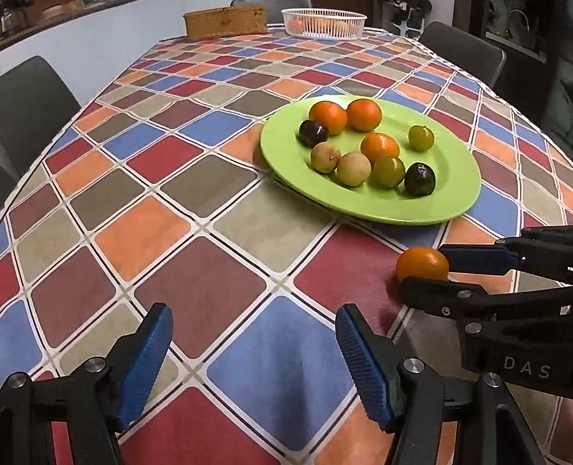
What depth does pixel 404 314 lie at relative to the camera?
0.169 meters

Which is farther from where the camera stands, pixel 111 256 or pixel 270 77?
pixel 270 77

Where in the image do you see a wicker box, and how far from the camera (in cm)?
(224,22), 70.9 cm

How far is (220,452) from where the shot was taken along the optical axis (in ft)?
0.373

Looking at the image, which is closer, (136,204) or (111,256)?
(111,256)

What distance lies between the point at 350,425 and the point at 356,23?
35.43 inches

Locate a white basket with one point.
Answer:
(324, 22)

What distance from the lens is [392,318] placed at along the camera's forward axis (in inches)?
6.57

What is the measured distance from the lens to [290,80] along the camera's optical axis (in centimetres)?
42.9

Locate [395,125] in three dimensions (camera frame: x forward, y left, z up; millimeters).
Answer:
(312, -130, 125)

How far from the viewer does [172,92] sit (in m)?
0.417

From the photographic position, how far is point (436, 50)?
67.4 cm

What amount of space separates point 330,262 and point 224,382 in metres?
0.102

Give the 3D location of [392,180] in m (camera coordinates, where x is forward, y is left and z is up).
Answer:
(0.228, -0.088, 0.042)

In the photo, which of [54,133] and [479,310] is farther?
[54,133]

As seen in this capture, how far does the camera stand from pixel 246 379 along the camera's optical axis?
5.61 inches

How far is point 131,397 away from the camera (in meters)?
0.066

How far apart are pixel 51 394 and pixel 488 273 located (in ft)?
0.726

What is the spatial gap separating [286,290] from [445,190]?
165mm
